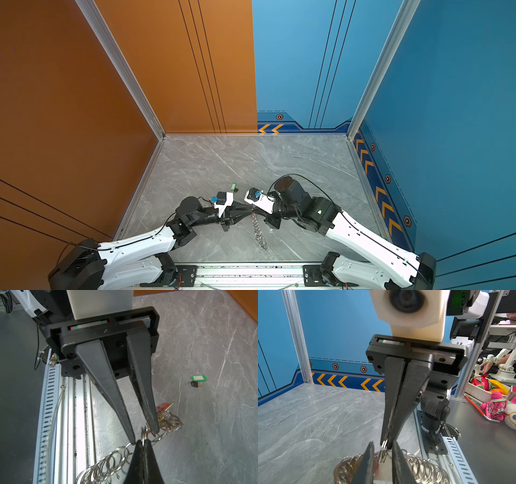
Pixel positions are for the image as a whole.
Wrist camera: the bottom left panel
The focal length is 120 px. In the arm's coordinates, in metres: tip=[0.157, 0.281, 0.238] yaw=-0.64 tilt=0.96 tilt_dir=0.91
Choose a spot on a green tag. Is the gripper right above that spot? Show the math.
Green tag: at (198, 378)
Where the gripper would land: (138, 444)
Offset right in the image ≈ 0.192 m
Offset up in the image ≈ 0.176 m
Image right, in the arm's axes = (cos(yaw), sin(yaw)) = (cos(-0.64), sin(-0.64)) = (0.802, -0.597)
Image up, in the arm's axes = (-sin(yaw), cos(yaw)) = (0.597, 0.802)
Move = offset right × image right + offset up × image up = 0.192 × (0.802, -0.597) + 0.176 × (0.597, 0.802) = (0.259, 0.027) m
Target = tip + move = (0.157, 0.281) + (0.259, 0.027) = (0.416, 0.308) m
Distance to move = √(0.259² + 0.027²) = 0.260 m
Lined up (within 0.02 m)? 0.260 ≥ 0.02, so no
